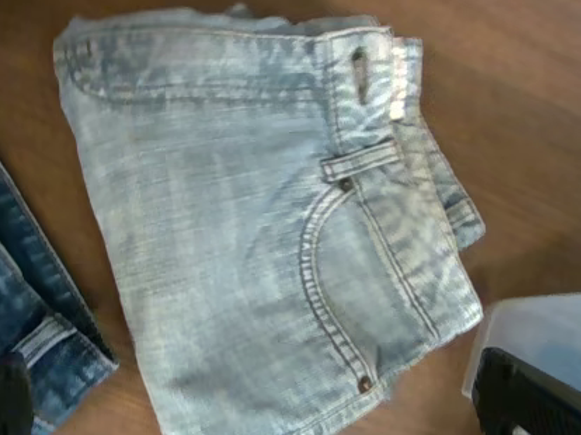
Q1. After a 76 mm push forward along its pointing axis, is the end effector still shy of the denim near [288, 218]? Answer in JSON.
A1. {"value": true}

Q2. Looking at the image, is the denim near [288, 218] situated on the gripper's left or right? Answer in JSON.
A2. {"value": "right"}

